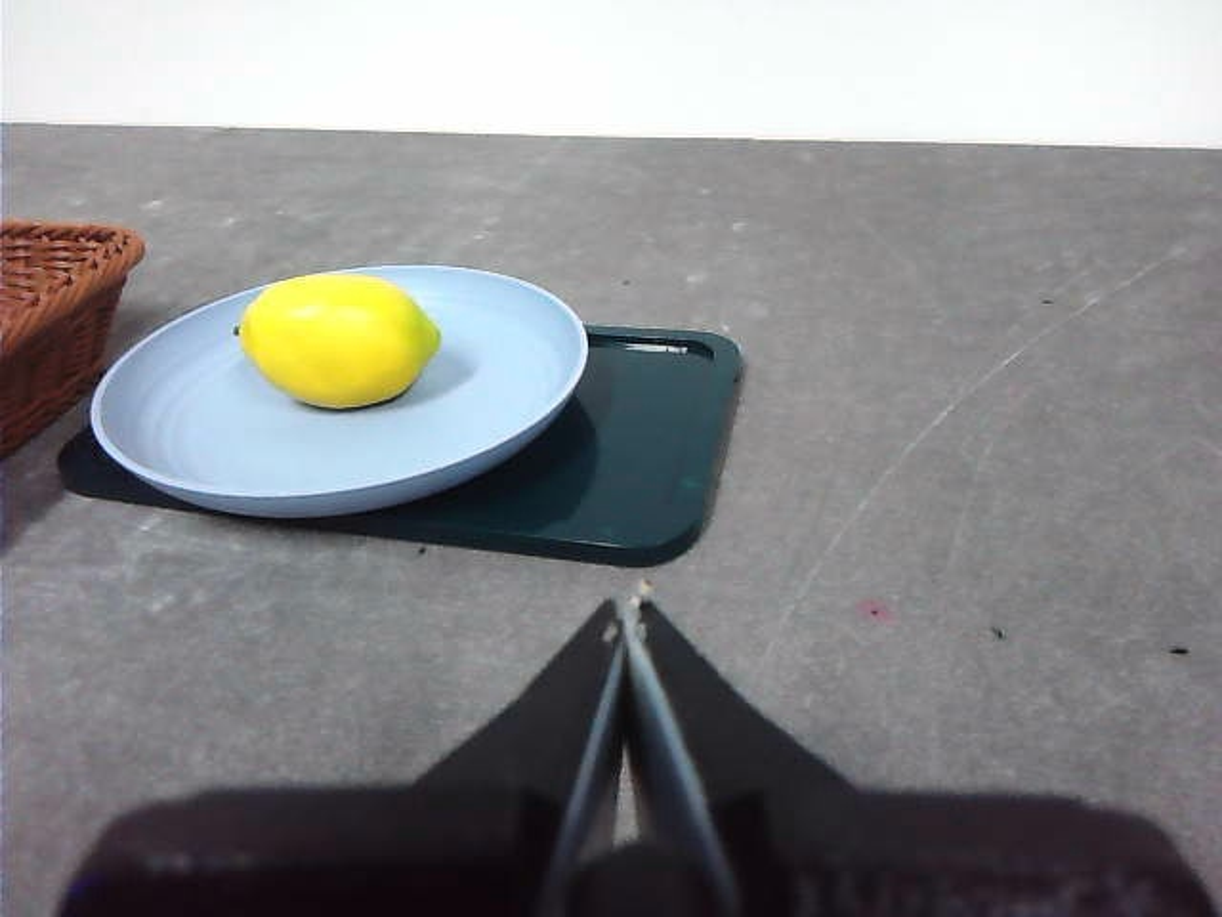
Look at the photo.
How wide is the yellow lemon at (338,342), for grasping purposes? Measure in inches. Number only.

2.5

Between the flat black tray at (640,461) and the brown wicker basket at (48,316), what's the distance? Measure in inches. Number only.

9.6

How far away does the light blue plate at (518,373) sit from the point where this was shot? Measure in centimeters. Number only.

38.6

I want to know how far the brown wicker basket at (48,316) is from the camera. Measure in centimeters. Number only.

34.4

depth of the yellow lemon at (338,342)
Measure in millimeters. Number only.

342

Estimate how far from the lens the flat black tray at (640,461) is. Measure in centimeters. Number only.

34.3

